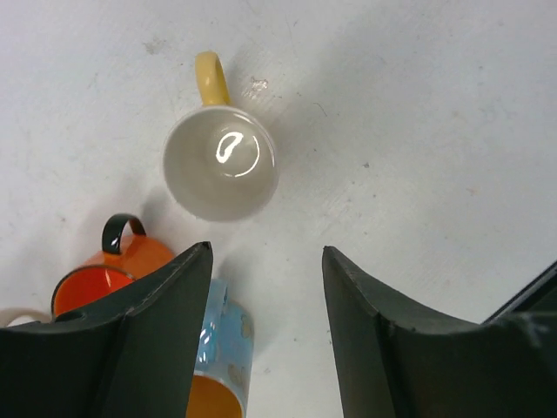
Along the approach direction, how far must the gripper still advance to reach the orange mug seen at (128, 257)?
Close to 69 mm.
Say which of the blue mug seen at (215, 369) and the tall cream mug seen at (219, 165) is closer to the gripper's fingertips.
Looks like the blue mug.
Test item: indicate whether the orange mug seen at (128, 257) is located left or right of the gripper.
Going by the photo, left.
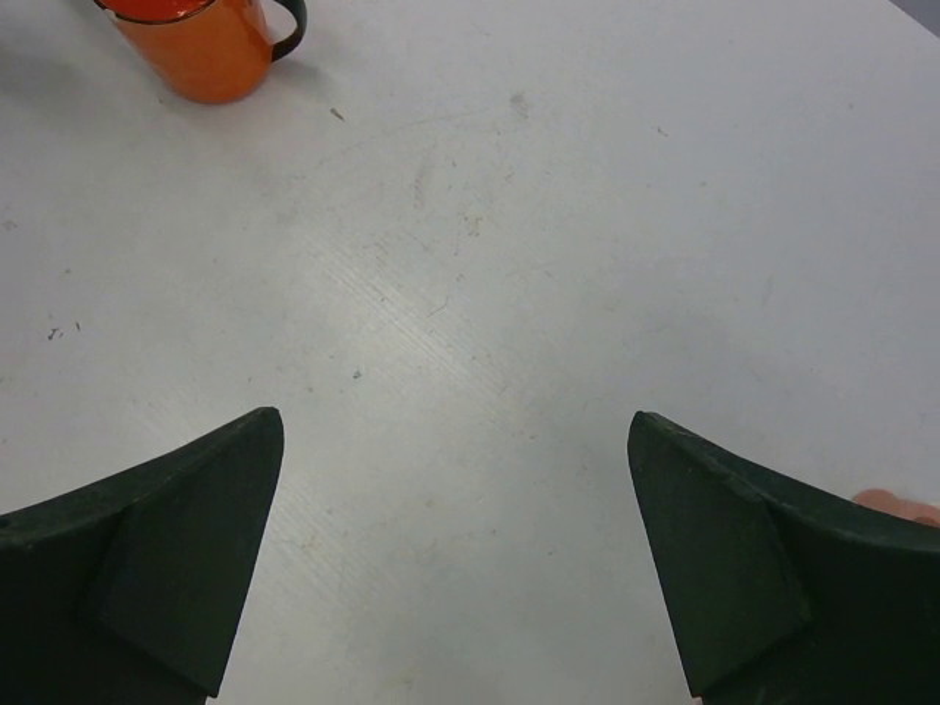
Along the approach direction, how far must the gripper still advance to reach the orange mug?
Close to 280 mm.
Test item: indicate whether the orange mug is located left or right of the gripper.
Going by the photo, left.
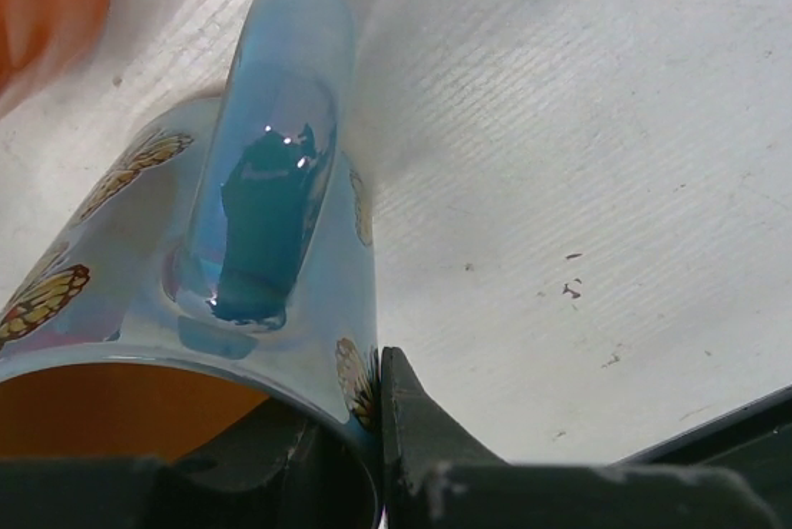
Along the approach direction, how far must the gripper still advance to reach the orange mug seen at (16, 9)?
Close to 31 mm.
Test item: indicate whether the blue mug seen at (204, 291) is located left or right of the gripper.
Going by the photo, left.
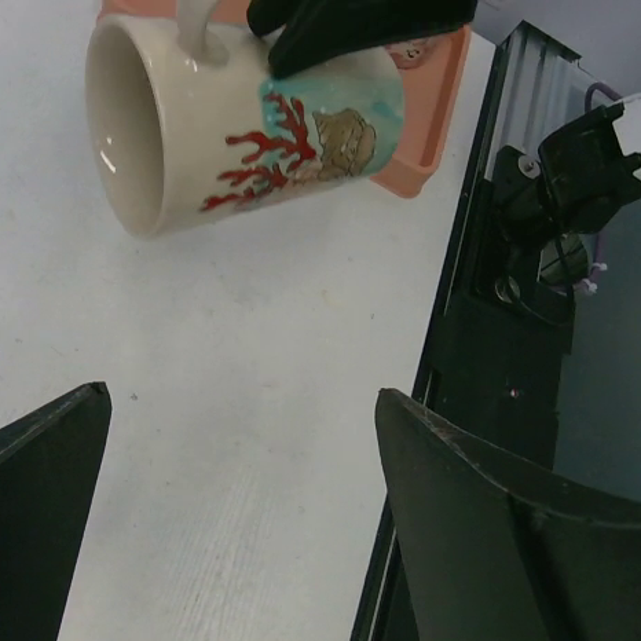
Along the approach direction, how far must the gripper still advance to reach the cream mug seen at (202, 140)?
Close to 110 mm.
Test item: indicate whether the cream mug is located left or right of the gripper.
Going by the photo, left.
